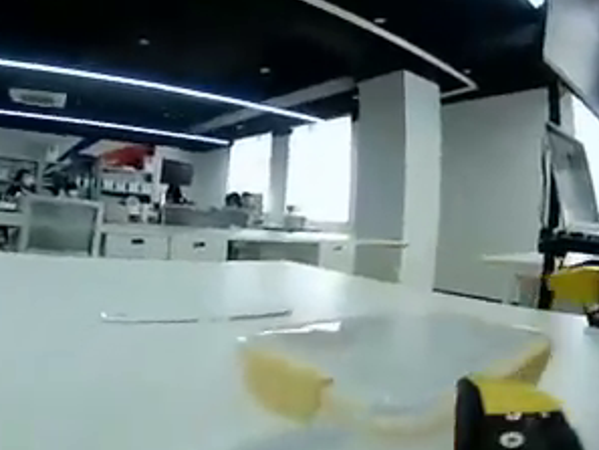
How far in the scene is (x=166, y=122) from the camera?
5.430 metres

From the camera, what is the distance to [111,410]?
26.5 centimetres

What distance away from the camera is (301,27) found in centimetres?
382.0

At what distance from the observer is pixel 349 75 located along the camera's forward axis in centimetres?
499.3

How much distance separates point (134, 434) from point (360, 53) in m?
4.657

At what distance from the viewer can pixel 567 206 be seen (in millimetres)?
826

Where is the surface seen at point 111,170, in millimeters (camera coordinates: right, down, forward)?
(-2382, -688, 5037)

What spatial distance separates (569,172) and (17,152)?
593.3cm

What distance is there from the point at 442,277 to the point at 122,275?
494.4 centimetres

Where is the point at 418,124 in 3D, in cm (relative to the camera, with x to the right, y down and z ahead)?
(138.8, -110.3, 463.9)

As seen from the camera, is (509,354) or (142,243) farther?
(142,243)

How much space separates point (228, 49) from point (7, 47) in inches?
97.90

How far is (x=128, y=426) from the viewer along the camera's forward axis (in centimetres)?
24.9

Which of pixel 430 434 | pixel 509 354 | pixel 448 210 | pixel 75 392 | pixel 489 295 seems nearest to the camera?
pixel 430 434

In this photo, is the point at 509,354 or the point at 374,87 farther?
the point at 374,87

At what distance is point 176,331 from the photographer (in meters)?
0.497

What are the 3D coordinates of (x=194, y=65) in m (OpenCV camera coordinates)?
(-1.168, -1.844, 4.571)

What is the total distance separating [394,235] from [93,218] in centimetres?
320.8

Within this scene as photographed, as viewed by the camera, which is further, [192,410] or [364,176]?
[364,176]

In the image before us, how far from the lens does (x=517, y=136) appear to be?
15.117 feet

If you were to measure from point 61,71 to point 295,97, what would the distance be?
118.61 inches

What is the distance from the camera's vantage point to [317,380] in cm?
17.3

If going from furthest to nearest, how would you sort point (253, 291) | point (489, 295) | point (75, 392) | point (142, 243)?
point (489, 295), point (142, 243), point (253, 291), point (75, 392)
